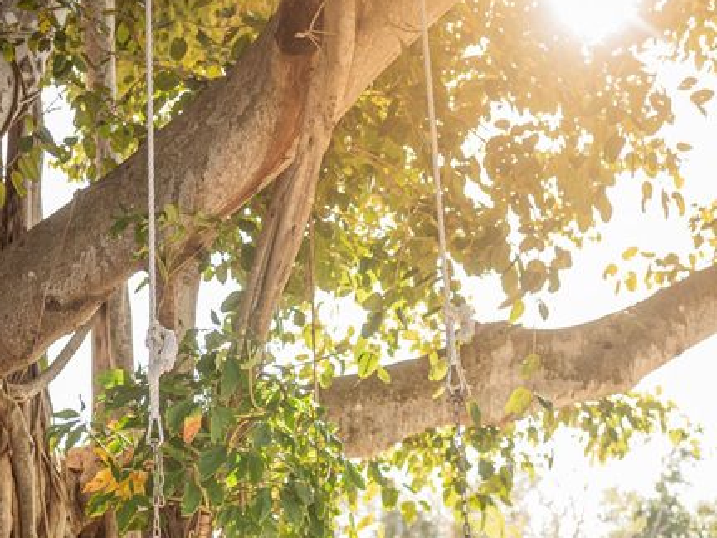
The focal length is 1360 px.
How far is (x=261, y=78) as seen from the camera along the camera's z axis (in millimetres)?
2444

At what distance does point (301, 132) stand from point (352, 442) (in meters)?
1.24

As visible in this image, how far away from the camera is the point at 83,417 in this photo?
2.41 meters

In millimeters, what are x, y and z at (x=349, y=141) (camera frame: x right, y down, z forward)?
(-22, -300, 3203)

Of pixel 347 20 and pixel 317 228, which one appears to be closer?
pixel 347 20

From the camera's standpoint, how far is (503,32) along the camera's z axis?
11.9ft

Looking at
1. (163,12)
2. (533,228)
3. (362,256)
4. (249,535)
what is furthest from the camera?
(163,12)

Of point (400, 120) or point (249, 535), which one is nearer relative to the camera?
point (249, 535)

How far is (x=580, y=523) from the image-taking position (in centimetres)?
1424

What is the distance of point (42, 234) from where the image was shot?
8.28ft

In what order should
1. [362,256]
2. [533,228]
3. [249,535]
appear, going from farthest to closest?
1. [362,256]
2. [533,228]
3. [249,535]

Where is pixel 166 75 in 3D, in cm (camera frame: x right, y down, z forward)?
(-40, -40, 282)

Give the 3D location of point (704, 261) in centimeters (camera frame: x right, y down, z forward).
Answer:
(104, -2, 407)

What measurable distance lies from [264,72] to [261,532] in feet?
2.69

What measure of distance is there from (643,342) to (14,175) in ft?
5.57

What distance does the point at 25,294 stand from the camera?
2.47 metres

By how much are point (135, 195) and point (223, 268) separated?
59 cm

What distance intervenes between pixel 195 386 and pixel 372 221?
159 centimetres

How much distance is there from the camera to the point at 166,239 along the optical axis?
7.64 ft

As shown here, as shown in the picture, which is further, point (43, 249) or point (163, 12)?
point (163, 12)

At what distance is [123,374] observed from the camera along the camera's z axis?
2431 mm

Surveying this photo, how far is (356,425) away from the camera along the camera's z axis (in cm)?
348

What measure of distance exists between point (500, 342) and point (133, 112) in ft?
3.70
